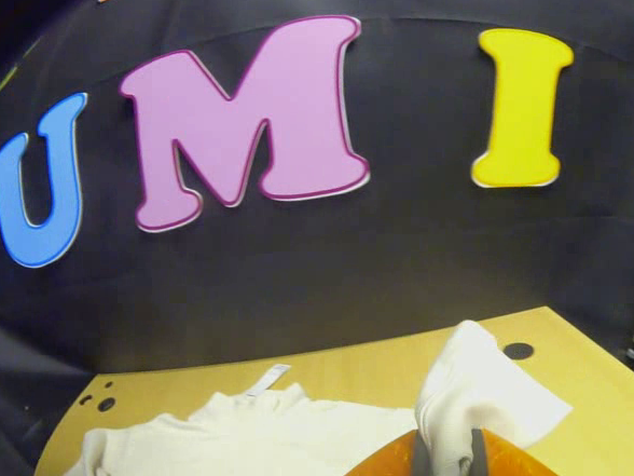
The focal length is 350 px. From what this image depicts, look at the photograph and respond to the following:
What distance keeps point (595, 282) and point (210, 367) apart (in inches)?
33.82

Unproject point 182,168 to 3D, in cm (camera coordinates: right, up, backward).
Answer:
(-21.0, 11.9, -49.0)

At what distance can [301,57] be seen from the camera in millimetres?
429

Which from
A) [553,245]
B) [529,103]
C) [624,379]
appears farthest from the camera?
[553,245]

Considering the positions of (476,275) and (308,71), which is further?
(476,275)

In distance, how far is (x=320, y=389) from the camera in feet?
1.753

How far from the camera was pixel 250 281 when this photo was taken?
57.6 cm

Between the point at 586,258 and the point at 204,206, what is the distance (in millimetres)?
718

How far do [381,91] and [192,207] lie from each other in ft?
1.079

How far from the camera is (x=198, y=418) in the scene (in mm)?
512

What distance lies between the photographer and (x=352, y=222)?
528mm

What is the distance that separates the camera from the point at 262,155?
48.2cm

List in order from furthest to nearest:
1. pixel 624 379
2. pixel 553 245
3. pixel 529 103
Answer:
pixel 553 245 > pixel 529 103 > pixel 624 379

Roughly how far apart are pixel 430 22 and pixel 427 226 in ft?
1.212

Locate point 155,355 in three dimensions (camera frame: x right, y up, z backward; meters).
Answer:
(-0.370, -0.252, -0.657)

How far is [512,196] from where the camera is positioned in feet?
1.660

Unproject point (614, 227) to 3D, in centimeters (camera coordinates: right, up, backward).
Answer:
(57.6, 4.8, -50.8)

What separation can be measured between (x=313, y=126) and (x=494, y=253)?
38.9 centimetres

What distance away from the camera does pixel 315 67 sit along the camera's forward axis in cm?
43.4

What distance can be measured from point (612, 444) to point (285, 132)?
24.46 inches

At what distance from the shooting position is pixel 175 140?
0.473 meters

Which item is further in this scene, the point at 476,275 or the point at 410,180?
the point at 476,275

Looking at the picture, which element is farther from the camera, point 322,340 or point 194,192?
point 322,340
